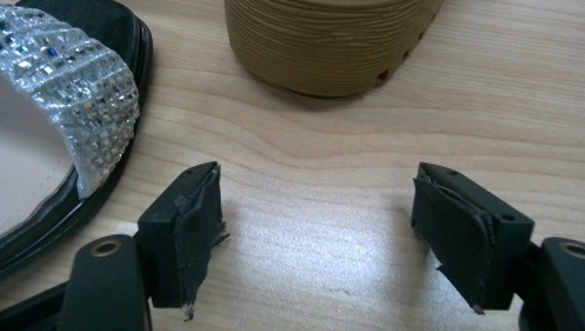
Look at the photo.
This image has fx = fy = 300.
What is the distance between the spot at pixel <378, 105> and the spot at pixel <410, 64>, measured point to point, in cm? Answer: That's roughly 3.2 centimetres.
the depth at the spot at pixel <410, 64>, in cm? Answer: The camera is 14.5 centimetres from the spot at pixel <410, 64>.
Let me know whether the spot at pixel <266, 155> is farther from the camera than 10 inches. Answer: No.
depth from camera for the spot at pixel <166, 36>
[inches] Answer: Somewhere near 6.1 inches.
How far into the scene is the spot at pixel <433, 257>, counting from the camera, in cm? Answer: 10.0 centimetres from the camera.
